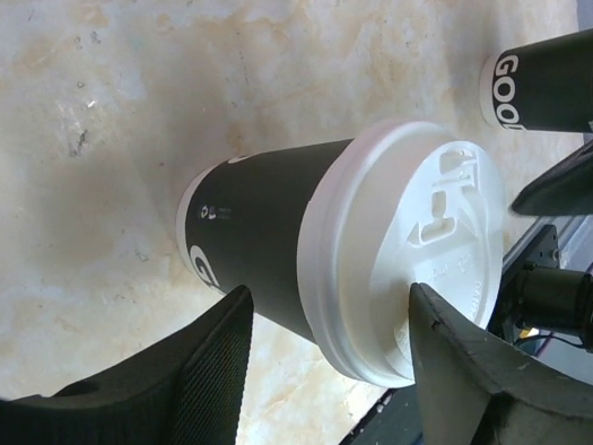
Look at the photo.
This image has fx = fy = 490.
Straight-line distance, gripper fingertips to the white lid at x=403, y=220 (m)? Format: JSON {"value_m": 0.03}
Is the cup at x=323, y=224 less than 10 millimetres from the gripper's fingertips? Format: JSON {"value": false}
